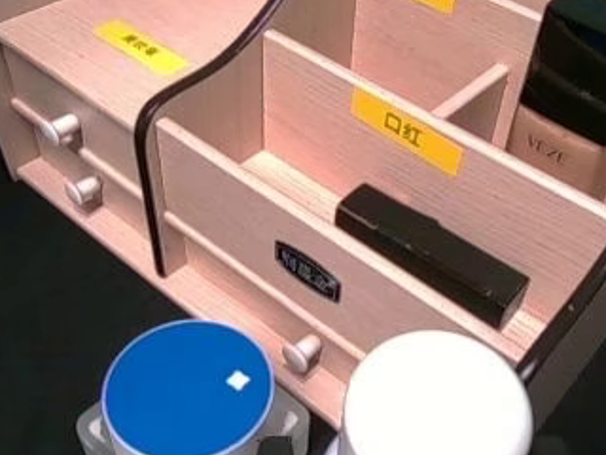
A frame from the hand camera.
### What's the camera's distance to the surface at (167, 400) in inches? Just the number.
9.4

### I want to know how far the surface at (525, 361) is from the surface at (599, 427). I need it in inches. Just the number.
4.5

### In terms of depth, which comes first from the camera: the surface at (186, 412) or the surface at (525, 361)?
surface at (525, 361)

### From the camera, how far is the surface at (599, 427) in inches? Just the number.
11.4

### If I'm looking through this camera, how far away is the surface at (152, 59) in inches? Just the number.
12.8

